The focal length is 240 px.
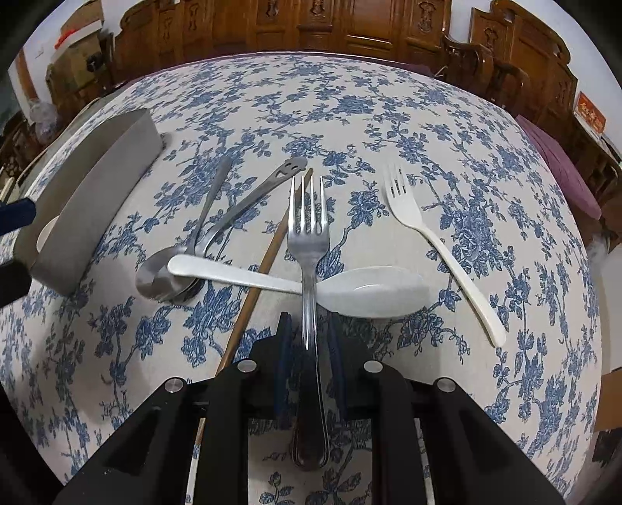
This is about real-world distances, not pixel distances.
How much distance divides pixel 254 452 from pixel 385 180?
212 millimetres

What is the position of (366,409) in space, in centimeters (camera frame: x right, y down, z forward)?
(1.8, 4.7, 6.4)

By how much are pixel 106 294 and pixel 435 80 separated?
0.642 meters

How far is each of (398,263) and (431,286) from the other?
0.088 feet

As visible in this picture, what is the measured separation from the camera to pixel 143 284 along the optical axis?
0.432 feet

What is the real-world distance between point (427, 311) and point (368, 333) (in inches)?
1.58

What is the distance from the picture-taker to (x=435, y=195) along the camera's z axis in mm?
177

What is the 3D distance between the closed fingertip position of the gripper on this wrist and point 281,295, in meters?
0.026

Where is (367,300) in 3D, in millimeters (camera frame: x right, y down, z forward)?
(32, 21, 130)

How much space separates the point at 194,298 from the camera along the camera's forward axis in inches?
5.37

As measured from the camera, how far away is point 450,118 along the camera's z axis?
25.7 cm

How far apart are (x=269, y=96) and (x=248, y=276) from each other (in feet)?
0.869

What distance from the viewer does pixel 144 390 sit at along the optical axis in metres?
0.106

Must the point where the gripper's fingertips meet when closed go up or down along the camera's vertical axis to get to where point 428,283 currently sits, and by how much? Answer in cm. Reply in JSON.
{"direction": "up", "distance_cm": 2.3}

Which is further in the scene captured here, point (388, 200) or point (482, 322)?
point (388, 200)

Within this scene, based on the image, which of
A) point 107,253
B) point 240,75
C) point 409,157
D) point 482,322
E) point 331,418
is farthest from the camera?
point 240,75

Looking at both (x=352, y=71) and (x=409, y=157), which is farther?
(x=352, y=71)

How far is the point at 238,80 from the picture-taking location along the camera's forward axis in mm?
314

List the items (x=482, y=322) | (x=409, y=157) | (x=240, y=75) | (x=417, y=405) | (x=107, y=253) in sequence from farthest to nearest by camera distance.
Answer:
(x=240, y=75), (x=409, y=157), (x=107, y=253), (x=482, y=322), (x=417, y=405)

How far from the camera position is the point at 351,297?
0.132 metres

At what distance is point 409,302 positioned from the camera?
12.7cm

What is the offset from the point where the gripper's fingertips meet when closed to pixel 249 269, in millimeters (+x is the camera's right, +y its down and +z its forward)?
(-38, -32, 16)

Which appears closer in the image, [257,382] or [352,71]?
[257,382]

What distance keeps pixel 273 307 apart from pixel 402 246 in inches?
3.67

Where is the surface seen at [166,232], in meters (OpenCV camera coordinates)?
(-0.110, -0.023, 0.160)

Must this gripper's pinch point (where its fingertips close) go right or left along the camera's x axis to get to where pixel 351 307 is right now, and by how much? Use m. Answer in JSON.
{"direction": "right", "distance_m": 0.022}

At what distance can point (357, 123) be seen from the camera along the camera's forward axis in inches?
8.96
